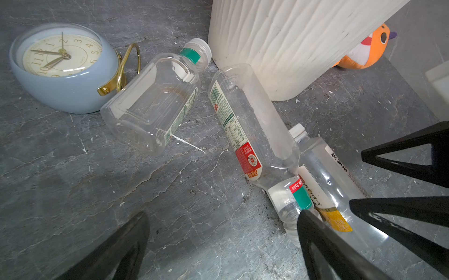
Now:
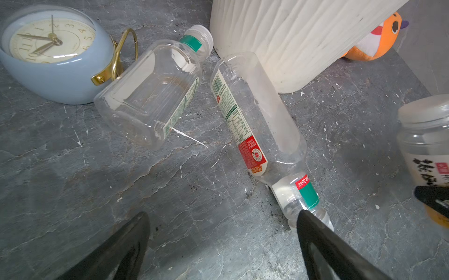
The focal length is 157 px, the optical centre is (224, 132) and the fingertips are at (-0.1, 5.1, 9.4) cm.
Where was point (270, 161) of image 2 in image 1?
[265, 166]
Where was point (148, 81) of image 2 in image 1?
[150, 91]
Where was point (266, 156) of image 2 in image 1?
[261, 161]
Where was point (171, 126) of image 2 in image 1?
[171, 134]
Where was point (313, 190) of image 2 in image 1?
[306, 193]
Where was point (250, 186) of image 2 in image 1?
[247, 190]
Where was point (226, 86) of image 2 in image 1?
[223, 96]
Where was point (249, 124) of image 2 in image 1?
[245, 131]
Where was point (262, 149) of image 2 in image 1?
[257, 155]
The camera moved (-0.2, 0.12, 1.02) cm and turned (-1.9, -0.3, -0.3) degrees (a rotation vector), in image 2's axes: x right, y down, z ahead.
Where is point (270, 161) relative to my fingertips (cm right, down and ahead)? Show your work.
Same point in image 1: (265, 166)
Lens distortion: small
Corrected for the turn = (265, 166) rotated by (1.9, 0.3, 0.3) degrees = (265, 161)
Shift in x = 265 - 270 = -5 px, too small to triangulate
Estimated depth ≈ 15.2 cm
Right of the camera ≈ 4.5 cm
Down from the camera ≈ 2.6 cm
From the fingertips = (right, down, depth) - fingertips = (4.5, 2.6, 15.2) - (-0.1, 5.1, 9.4) = (4.6, -2.5, 5.8) cm
Between the fingers? no
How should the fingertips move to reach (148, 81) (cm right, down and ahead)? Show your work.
Same point in image 1: (150, 91)
Lens distortion: small
Corrected for the turn = (150, 91) rotated by (1.9, 0.3, 0.3) degrees = (151, 85)
Shift in y = 85 - 81 = 4 px, too small to triangulate
Estimated depth ≈ 14.7 cm
Right of the camera ≈ -7.1 cm
Down from the camera ≈ -4.5 cm
From the fingertips = (right, down, depth) - fingertips = (-7.1, -4.5, 14.7) - (-0.1, 5.1, 9.4) = (-7.0, -9.6, 5.3) cm
Between the fingers? no
